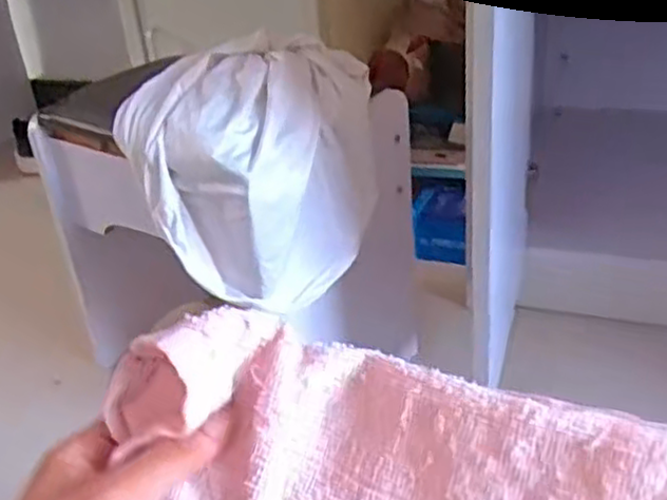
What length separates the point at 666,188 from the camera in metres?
1.47

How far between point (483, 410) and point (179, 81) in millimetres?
591

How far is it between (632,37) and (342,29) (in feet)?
1.88

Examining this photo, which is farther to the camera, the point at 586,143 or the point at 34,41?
the point at 34,41

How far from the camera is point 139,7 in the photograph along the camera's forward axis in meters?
1.21

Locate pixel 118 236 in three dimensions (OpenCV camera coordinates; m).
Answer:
(-0.280, -0.017, 0.989)

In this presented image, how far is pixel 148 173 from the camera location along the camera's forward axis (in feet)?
2.40

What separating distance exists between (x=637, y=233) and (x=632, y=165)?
0.13 meters

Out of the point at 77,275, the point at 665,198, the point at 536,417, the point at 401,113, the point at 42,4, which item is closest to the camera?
the point at 536,417

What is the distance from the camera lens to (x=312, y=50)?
2.536ft

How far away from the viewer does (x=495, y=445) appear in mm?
249

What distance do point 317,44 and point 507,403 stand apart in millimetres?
591

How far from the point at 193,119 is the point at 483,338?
336 millimetres

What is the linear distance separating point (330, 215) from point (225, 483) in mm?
482

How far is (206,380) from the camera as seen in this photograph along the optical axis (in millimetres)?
269

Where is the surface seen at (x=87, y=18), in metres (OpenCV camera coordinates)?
(-0.589, -0.554, 1.808)

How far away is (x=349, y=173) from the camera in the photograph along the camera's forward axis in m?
0.75

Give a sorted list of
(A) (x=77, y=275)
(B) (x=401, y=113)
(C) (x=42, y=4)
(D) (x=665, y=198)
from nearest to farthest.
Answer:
(B) (x=401, y=113) → (A) (x=77, y=275) → (D) (x=665, y=198) → (C) (x=42, y=4)

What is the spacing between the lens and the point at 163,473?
0.27 meters

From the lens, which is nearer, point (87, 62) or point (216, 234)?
point (216, 234)

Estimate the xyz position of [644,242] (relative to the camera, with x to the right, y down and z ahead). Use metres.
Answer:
(0.564, -0.014, 1.428)

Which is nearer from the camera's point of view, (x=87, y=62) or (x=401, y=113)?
(x=401, y=113)

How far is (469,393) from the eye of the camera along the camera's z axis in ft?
0.85
